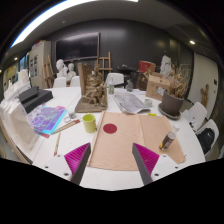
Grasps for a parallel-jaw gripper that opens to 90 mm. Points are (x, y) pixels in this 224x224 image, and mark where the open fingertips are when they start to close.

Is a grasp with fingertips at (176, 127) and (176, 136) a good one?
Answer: Yes

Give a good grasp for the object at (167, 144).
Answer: [[169, 127], [179, 134]]

